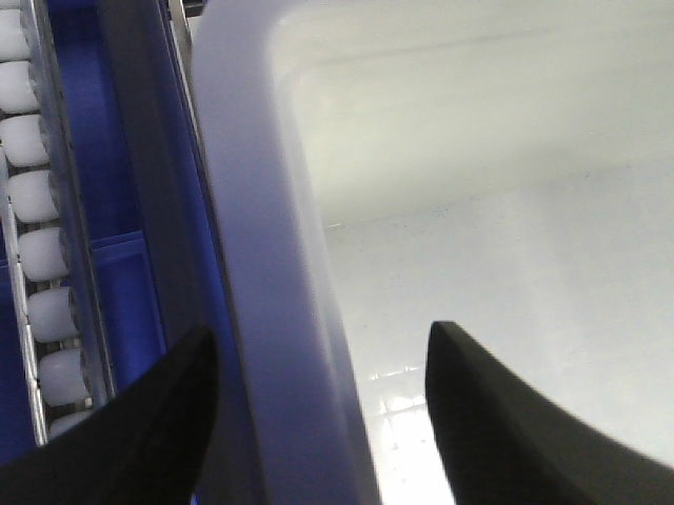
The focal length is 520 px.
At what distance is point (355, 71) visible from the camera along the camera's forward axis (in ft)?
0.476

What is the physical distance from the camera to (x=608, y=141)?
0.895 feet

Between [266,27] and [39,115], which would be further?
[39,115]

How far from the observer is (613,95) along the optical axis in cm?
21.4

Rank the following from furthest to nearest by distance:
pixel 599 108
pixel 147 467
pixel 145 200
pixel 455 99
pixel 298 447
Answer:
pixel 145 200 > pixel 599 108 > pixel 455 99 > pixel 298 447 > pixel 147 467

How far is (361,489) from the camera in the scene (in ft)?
0.309

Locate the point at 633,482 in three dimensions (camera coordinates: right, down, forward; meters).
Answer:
(0.036, 0.030, 0.062)

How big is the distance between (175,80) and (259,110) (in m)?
0.225

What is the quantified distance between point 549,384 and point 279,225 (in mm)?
263

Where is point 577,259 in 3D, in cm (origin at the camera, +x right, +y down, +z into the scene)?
(15.8, 1.8, 32.8)

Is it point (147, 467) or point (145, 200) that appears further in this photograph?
point (145, 200)

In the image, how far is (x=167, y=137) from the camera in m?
0.304

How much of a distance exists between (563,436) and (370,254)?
0.794 ft

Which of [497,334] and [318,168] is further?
[497,334]

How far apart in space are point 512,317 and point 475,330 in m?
0.028

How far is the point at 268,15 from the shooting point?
0.115 metres

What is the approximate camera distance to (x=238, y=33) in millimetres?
113

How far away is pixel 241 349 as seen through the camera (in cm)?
10.0

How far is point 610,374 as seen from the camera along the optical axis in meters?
0.312

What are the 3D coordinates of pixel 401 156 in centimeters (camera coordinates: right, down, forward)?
(3.3, -3.2, 22.4)

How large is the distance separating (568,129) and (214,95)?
193mm

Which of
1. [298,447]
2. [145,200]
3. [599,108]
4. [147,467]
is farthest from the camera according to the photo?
[145,200]

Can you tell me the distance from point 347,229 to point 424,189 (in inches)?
2.45
